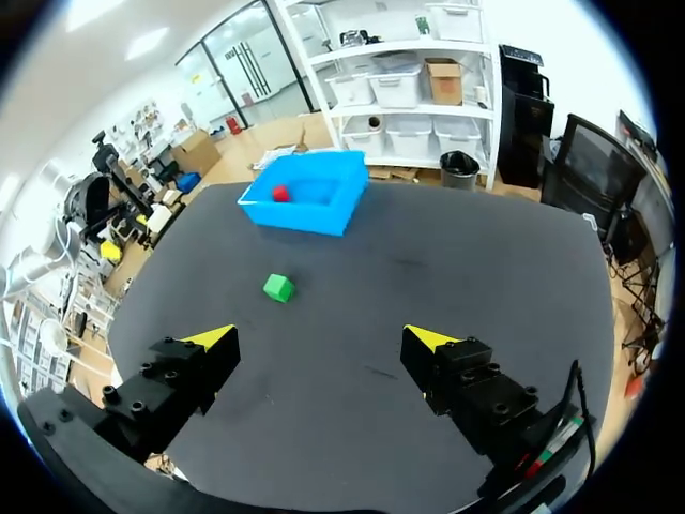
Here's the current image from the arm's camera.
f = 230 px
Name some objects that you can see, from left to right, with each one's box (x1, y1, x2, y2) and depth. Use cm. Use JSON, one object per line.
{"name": "brown cardboard box", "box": [171, 130, 220, 177], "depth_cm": 277.3}
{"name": "blue plastic bin", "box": [176, 172, 201, 194], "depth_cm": 278.7}
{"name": "blue plastic bin", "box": [238, 151, 368, 237], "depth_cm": 47.8}
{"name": "green cube", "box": [263, 274, 294, 303], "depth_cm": 32.4}
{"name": "red cube", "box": [273, 185, 290, 202], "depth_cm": 47.5}
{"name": "clear plastic storage box", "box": [325, 66, 375, 106], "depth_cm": 115.2}
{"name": "clear plastic storage box", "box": [341, 116, 384, 157], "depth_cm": 136.5}
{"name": "clear plastic storage box", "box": [369, 63, 423, 108], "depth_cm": 96.0}
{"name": "clear plastic storage box", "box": [386, 115, 432, 160], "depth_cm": 123.8}
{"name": "brown cardboard box", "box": [426, 58, 462, 105], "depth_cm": 79.8}
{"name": "clear plastic storage box", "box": [433, 116, 481, 158], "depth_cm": 110.1}
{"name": "black trash can", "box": [440, 151, 481, 191], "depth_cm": 117.3}

